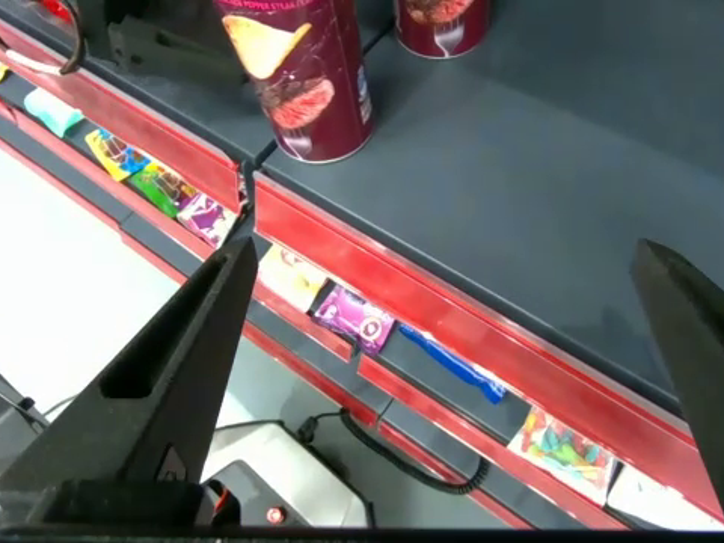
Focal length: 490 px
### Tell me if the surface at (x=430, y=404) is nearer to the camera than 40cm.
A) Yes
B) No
B

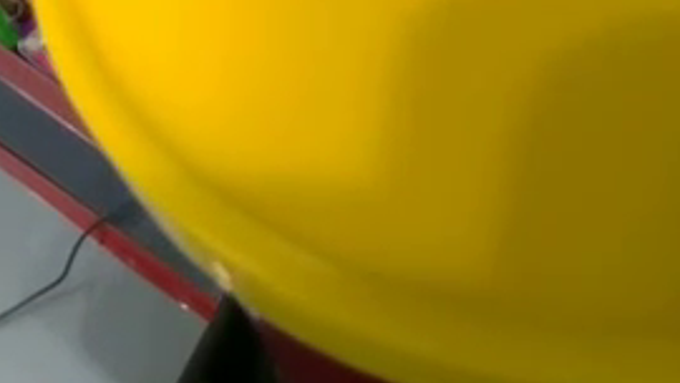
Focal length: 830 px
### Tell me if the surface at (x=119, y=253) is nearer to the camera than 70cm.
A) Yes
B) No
B

